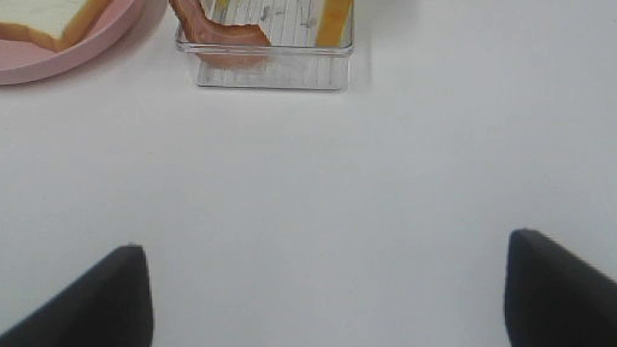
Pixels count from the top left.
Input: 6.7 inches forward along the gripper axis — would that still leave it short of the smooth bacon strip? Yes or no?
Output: yes
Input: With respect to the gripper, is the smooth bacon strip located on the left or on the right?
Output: left
